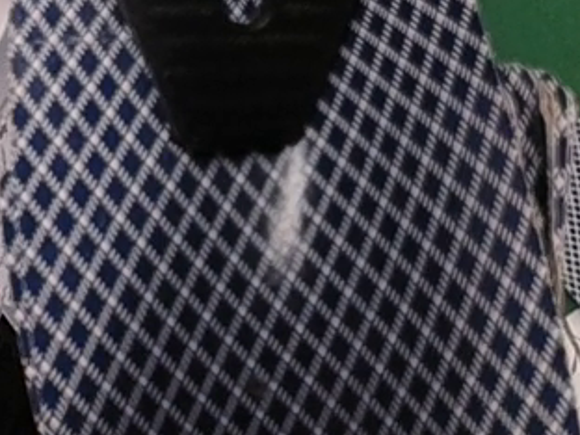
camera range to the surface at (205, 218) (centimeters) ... 6.7
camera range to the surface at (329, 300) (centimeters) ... 6.5
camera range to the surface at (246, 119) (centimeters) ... 7.0
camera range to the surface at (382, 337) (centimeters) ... 6.4
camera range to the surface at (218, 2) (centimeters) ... 6.6
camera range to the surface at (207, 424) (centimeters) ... 6.1
